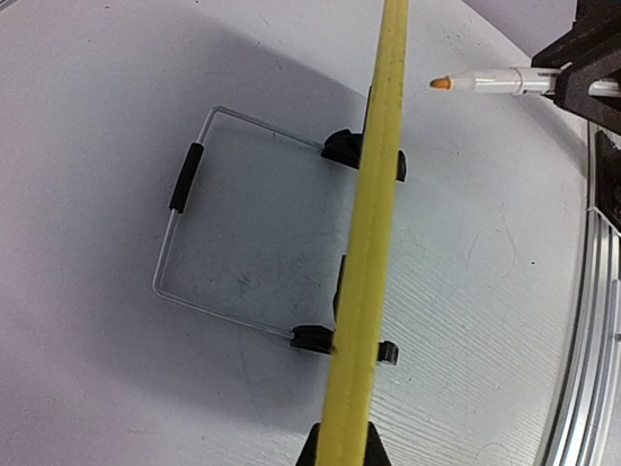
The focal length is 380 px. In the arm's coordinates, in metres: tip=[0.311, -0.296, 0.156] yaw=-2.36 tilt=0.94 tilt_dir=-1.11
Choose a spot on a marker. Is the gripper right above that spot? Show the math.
Marker: pixel (520, 80)
Spot straight below the gripper: (252, 414)
Error right in the picture ~ 0.049 m
Error up in the picture ~ 0.109 m
Picture right, in the arm's axes = (cos(yaw), sin(yaw)) = (cos(-2.36), sin(-2.36)) = (-0.710, -0.704)
Picture up, in the arm's axes = (-sin(yaw), cos(yaw)) = (0.704, -0.710)
Move = error right * picture right + error up * picture up = 0.049 * (-0.710, -0.704) + 0.109 * (0.704, -0.710) = (0.042, -0.112) m
Target = tip + move = (0.311, -0.296) + (0.042, -0.112) = (0.353, -0.408) m
Length of the move = sqrt(0.042**2 + (-0.112)**2) = 0.120 m
Lined up (within 0.02 m)? 0.120 >= 0.02, so no
